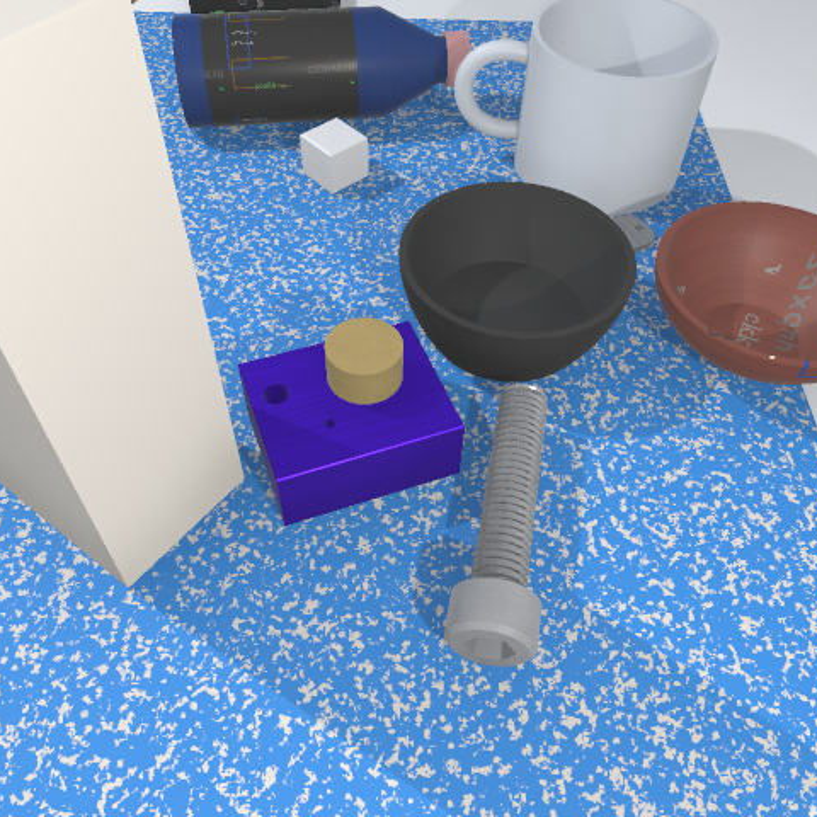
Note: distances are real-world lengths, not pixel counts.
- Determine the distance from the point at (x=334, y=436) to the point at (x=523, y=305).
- 129 millimetres.
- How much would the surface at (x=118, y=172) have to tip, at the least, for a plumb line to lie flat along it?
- 0 deg.
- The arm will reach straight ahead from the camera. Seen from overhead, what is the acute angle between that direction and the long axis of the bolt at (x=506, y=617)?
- 9 deg.
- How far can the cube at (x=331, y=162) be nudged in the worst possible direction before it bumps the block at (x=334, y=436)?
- 131 millimetres.
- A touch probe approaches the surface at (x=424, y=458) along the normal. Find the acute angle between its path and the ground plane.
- 0 deg.
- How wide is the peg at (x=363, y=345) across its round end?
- 30 millimetres.
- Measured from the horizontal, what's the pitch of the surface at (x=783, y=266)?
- 48 deg.
